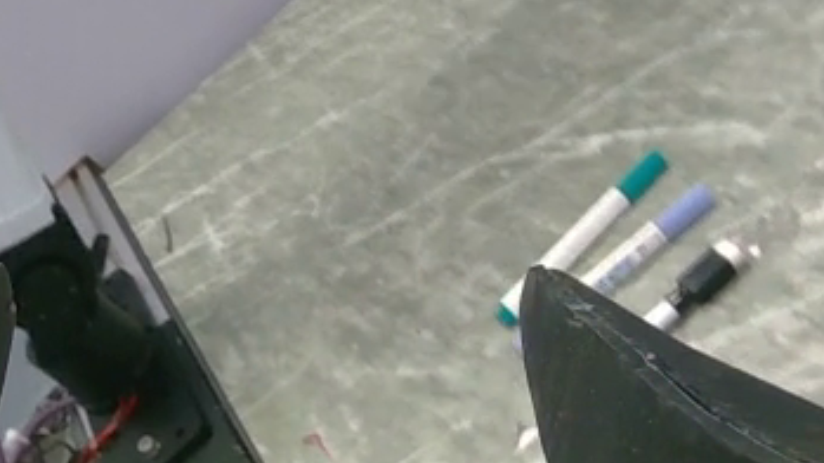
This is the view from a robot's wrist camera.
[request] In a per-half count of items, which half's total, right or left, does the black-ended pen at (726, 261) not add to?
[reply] Left.
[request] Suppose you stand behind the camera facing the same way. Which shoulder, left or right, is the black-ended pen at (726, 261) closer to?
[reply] Right.
